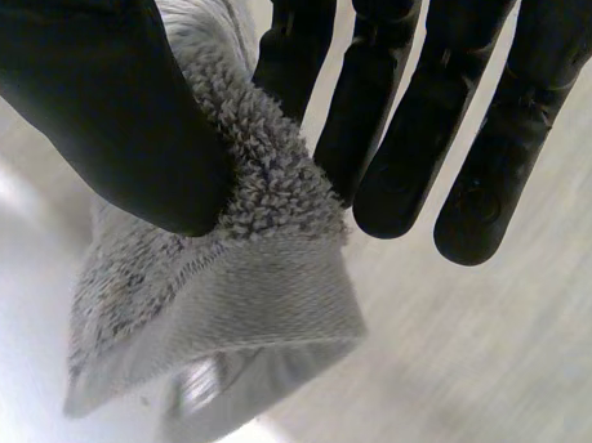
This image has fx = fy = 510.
If I'm looking through this camera, how far away is pixel 551,390? Answer in millimeters. Tell me briefly. -> 503 millimeters, roughly.
distance from camera to pixel 555,407? Answer in millimeters. Tell me briefly. -> 502 millimeters, roughly.
distance from camera to pixel 513,265? Answer in millimeters. Tell me briefly. -> It's 518 millimeters away.
How far away from the viewer does pixel 430,403 sit? Answer in millimeters. Tell me briefly. -> Estimated at 547 millimeters.
Pixel 424,357 is how far from the camera? Answer in millimeters. Tell me briefly. -> It's roughly 547 millimeters from the lens.
